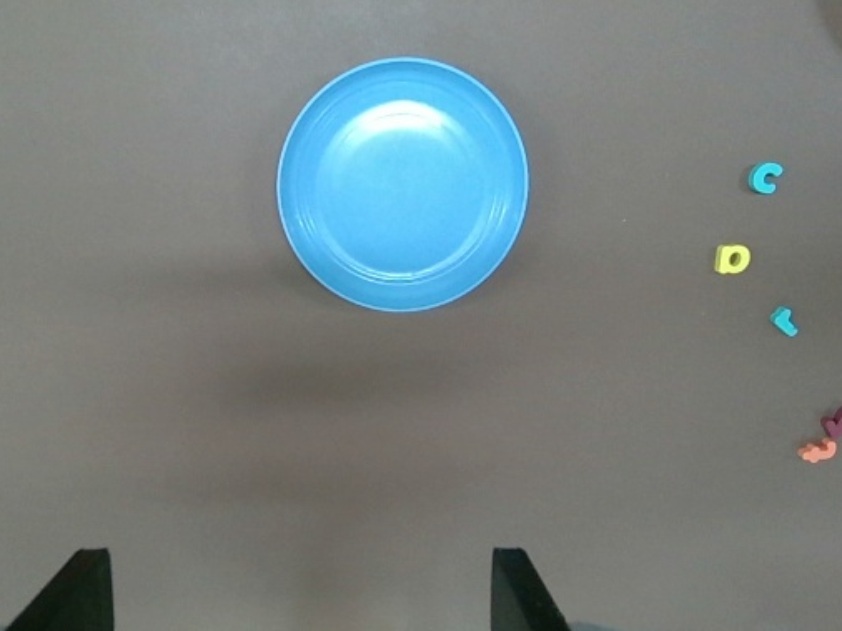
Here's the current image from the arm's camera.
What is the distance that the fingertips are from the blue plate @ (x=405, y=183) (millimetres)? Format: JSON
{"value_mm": 402}
